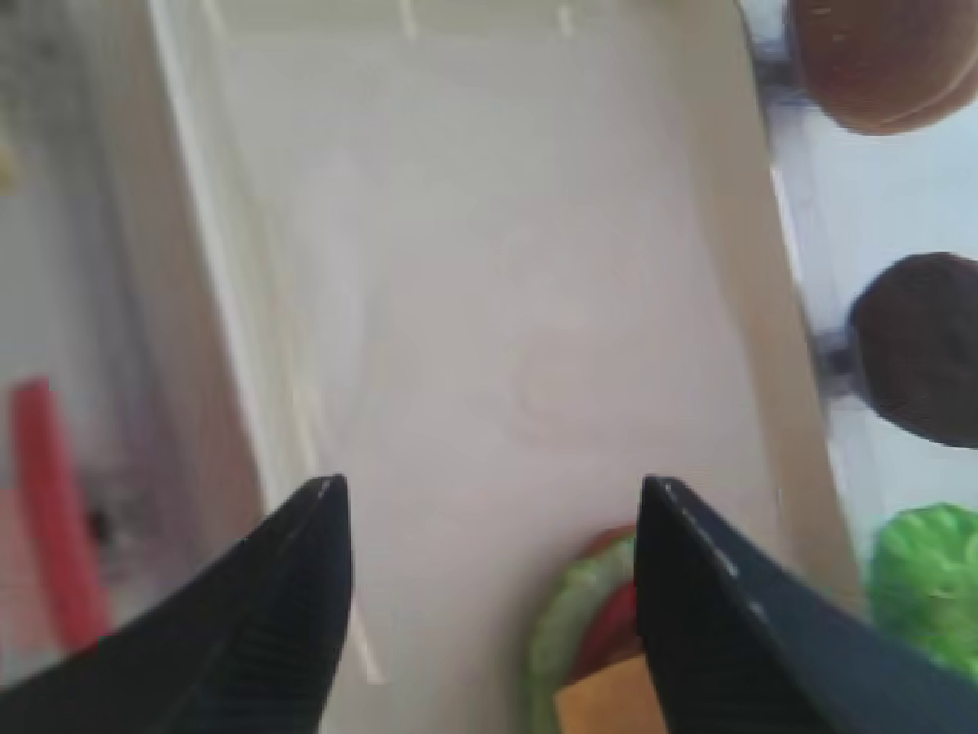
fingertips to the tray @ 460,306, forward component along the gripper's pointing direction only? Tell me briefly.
I'd say 17 centimeters.
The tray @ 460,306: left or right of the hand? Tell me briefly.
Left, as far as I can tell.
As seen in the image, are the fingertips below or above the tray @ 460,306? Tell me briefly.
The fingertips appear below the tray @ 460,306 in the image.
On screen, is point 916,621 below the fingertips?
Yes.
